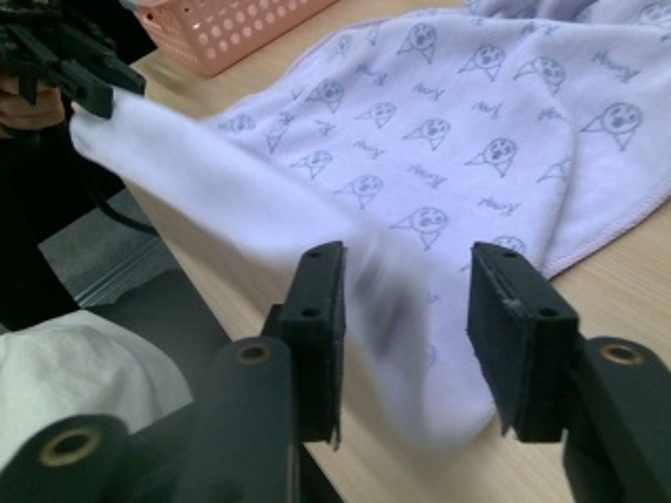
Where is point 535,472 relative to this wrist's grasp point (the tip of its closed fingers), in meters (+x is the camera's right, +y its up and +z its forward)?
(0.050, -0.067, 0.035)

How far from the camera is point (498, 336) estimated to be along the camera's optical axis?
85 mm

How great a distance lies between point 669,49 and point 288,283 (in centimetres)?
22.7

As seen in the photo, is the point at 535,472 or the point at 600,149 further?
the point at 600,149

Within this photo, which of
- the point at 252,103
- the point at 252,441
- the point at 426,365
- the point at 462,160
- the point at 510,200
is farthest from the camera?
the point at 252,103

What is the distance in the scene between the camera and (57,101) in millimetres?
379

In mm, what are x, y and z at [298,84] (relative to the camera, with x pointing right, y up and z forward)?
(-32, 148, 408)

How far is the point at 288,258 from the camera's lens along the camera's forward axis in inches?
7.74

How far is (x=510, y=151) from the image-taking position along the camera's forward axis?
0.838ft

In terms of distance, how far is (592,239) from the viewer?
0.20m

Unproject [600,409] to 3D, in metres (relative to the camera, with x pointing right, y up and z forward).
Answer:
(0.037, -0.022, 0.060)

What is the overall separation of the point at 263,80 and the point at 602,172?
32.6 cm

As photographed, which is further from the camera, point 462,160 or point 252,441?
point 462,160

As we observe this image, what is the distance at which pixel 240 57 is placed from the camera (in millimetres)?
492

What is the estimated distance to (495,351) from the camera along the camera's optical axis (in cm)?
8.6

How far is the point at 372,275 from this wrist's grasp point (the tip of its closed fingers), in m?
0.06

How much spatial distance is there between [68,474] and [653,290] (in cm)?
19.7

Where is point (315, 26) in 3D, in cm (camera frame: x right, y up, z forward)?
(-2.1, 24.3, 49.3)

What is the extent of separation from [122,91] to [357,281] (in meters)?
0.25

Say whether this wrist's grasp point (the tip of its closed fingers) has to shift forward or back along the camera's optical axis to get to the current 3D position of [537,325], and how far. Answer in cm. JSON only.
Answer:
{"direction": "back", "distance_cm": 4.1}

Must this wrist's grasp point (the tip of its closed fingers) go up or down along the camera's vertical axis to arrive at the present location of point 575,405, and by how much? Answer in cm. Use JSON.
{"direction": "down", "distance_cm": 1.8}

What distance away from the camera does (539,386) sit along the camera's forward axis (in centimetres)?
7.4

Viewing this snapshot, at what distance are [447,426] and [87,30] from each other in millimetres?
388

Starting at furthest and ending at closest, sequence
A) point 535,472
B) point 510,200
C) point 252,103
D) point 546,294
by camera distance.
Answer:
point 252,103 → point 510,200 → point 535,472 → point 546,294

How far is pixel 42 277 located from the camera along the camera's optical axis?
0.52m

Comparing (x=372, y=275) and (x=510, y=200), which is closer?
(x=372, y=275)

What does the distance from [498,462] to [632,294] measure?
0.09 meters
